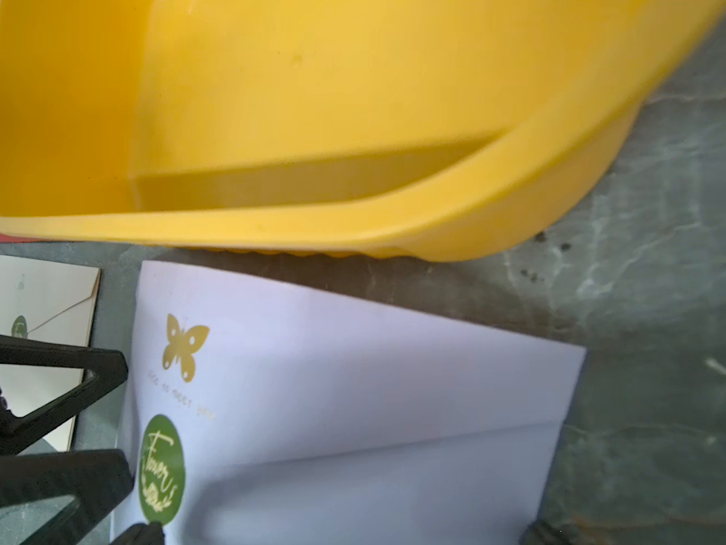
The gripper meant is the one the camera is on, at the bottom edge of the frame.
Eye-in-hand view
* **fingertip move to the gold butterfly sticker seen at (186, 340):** left 5.3 cm, up 2.9 cm and forward 4.7 cm
